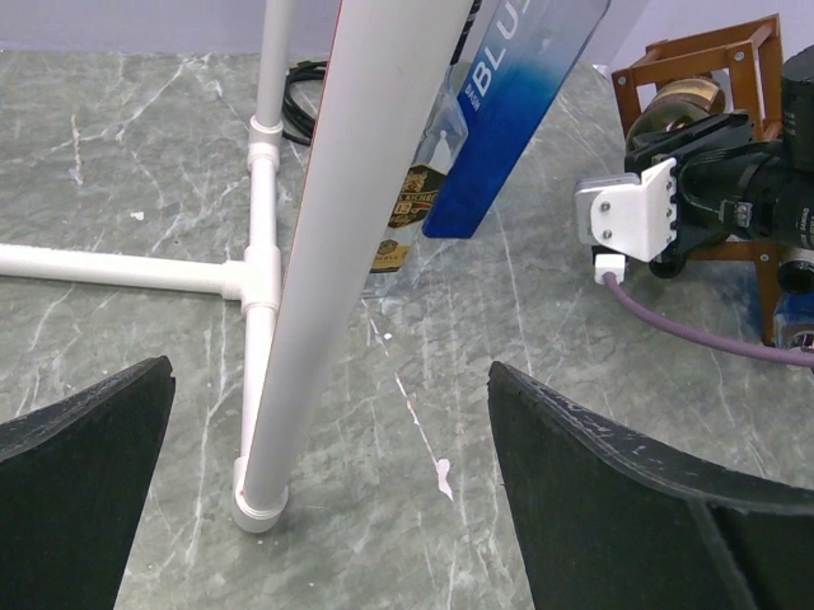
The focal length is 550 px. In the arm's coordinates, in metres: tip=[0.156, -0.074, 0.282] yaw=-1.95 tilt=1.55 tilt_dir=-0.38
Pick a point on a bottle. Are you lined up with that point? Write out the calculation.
Bottle: pixel (448, 130)
Going straight down, the gripper lands at: (241, 583)
Gap right in the image ~ 0.094 m
Gap up in the image ~ 0.266 m
Image right, in the arm's axes = (cos(yaw), sin(yaw)) = (cos(-1.95), sin(-1.95)) = (-0.370, -0.929)
Image up, in the arm's axes = (-sin(yaw), cos(yaw)) = (0.929, -0.370)
Move = gap right * image right + gap up * image up = 0.094 * (-0.370, -0.929) + 0.266 * (0.929, -0.370) = (0.212, -0.186) m
New position = tip + move = (0.156, -0.074) + (0.212, -0.186) = (0.368, -0.260) m
Distance to move = sqrt(0.212**2 + (-0.186)**2) = 0.282 m
Lined up (within 0.02 m)? 0.282 >= 0.02, so no
